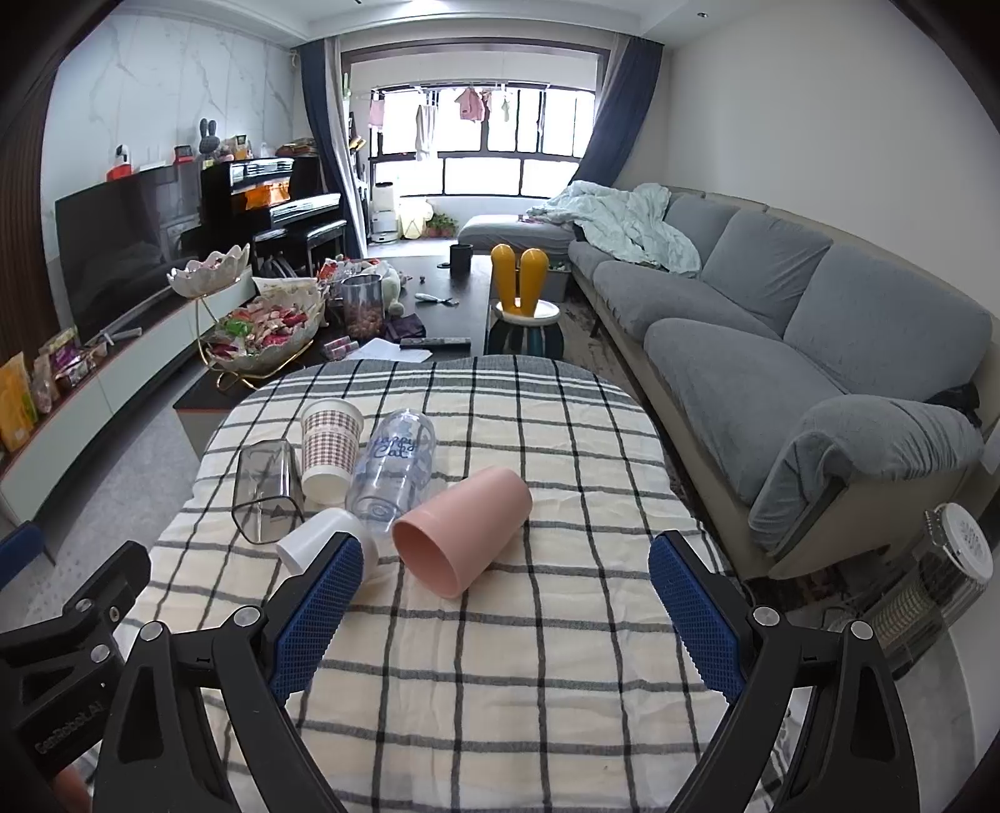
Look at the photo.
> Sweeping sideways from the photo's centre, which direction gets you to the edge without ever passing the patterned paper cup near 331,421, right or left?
right
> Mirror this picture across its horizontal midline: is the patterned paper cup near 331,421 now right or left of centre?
left
